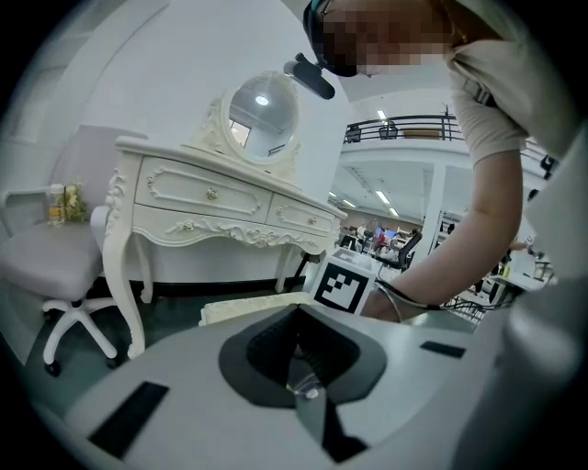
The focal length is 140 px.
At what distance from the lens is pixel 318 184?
1.137 metres

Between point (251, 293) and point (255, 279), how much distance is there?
11.4 cm

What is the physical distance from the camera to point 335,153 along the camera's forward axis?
3.880 feet

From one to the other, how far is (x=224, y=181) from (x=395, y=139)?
3.355 metres

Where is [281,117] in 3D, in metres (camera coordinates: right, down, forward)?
(-0.085, -0.823, 0.792)

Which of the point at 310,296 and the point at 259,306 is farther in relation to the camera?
the point at 259,306

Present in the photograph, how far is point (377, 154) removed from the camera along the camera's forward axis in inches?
98.48

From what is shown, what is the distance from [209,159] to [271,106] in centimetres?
80.0

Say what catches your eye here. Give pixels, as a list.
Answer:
- pale office chair (55, 267)
- round mirror (261, 114)

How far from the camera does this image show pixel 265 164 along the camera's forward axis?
791 mm

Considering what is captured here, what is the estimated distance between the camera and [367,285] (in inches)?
5.41

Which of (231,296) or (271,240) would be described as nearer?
(271,240)

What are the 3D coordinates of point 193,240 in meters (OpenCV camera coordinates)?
(-0.282, 0.016, 0.339)

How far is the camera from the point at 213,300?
79.5cm

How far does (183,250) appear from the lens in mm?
667

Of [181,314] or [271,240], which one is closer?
[271,240]

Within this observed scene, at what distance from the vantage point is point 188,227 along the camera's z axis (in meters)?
0.313

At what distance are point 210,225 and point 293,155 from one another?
78.8 centimetres
